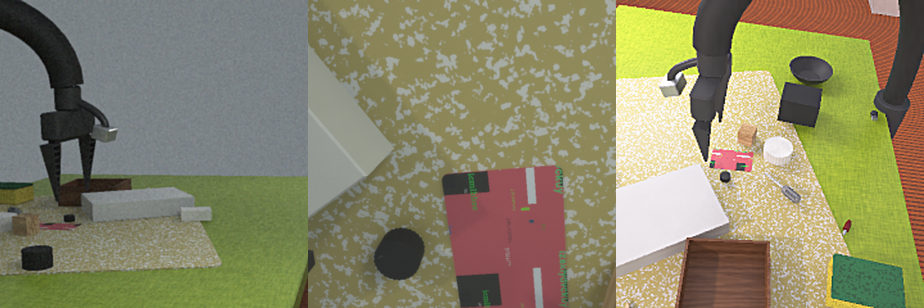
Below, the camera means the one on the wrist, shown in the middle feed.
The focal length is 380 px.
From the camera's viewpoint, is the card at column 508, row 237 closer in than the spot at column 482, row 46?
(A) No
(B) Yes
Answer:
(A) No
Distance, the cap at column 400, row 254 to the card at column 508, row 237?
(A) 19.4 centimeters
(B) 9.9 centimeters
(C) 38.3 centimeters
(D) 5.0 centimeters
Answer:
(D) 5.0 centimeters
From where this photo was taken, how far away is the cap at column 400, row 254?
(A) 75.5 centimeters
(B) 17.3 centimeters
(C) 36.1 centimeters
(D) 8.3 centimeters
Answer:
(B) 17.3 centimeters
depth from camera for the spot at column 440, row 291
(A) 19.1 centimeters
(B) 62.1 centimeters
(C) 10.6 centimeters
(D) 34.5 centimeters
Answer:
(A) 19.1 centimeters
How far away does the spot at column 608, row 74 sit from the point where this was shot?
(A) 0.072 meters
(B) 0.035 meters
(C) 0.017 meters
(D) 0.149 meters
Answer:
(D) 0.149 meters
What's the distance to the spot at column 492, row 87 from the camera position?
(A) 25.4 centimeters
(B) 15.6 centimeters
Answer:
(B) 15.6 centimeters
